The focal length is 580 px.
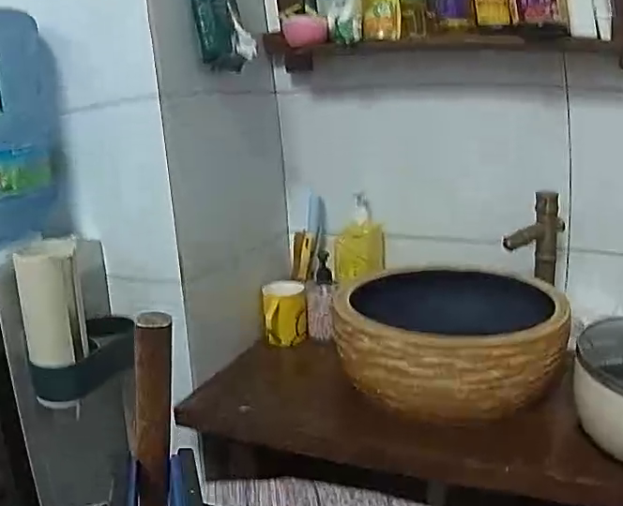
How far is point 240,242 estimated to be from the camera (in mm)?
1049

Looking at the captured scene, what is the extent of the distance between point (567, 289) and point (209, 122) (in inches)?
28.51

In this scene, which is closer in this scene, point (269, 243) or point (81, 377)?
point (81, 377)

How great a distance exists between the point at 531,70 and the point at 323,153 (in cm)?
45.6

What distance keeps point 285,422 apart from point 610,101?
0.800m

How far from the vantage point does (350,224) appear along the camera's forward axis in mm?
1125

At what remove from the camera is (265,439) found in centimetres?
81.1

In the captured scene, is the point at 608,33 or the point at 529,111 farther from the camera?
the point at 529,111

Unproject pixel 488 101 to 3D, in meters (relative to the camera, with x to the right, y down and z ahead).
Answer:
(0.341, -0.281, 1.023)

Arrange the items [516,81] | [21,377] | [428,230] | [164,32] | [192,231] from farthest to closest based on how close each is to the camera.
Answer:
1. [428,230]
2. [516,81]
3. [192,231]
4. [164,32]
5. [21,377]

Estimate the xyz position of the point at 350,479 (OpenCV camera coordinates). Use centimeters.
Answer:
(6.8, 32.2, 79.6)

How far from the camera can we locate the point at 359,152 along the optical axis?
1.139 meters

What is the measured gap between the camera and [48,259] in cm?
70.5

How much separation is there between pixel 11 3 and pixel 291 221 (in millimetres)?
708

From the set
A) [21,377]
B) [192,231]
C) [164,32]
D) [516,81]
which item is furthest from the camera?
[516,81]

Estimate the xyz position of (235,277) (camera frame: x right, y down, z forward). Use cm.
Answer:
(-13.7, 4.4, 103.0)

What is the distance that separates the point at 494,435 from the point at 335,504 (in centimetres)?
26.7

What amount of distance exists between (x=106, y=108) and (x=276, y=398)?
20.97 inches

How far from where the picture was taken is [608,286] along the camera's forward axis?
3.298 feet

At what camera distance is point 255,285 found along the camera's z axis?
3.615 ft

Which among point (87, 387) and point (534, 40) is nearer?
point (87, 387)

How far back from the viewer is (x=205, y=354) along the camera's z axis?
955 millimetres

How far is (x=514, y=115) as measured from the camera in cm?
101.0
